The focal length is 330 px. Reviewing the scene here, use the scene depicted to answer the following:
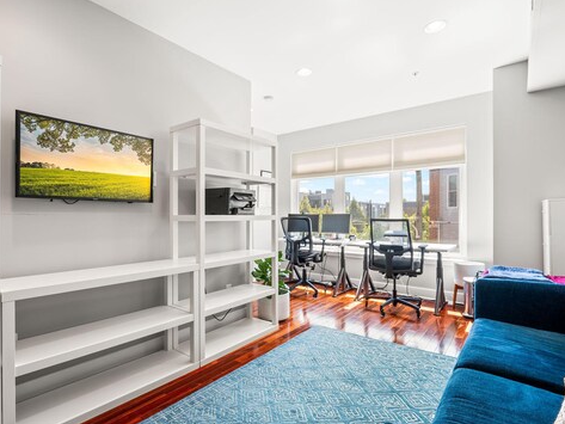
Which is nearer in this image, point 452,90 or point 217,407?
point 217,407

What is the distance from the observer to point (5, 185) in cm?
181

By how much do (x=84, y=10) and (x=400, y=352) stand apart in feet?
11.9

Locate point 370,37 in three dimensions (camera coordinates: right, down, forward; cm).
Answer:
(75, -153, 295)

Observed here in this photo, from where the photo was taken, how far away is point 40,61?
195 centimetres

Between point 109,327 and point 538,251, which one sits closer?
point 109,327

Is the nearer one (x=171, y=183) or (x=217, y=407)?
(x=217, y=407)

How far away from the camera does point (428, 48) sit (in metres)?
3.19

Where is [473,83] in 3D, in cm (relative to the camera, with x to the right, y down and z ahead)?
(220, -152, 411)

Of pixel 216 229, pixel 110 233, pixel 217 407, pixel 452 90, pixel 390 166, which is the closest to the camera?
pixel 217 407

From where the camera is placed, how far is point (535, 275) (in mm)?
2953

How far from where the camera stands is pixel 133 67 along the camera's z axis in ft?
8.26

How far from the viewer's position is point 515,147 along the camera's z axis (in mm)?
3767

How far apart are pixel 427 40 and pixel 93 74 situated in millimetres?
2801

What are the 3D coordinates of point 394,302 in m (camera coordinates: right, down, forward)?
(1.33, 1.10, 4.23)

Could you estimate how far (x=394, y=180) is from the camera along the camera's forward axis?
5.20 metres

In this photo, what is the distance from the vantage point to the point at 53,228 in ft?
6.64

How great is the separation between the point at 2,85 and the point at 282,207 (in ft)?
15.8

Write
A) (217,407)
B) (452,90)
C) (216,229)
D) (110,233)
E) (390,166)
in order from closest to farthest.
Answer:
1. (217,407)
2. (110,233)
3. (216,229)
4. (452,90)
5. (390,166)

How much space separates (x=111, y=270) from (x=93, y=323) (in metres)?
0.41

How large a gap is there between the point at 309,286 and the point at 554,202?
2972 mm

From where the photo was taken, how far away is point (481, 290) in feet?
7.50

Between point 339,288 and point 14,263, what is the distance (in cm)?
417
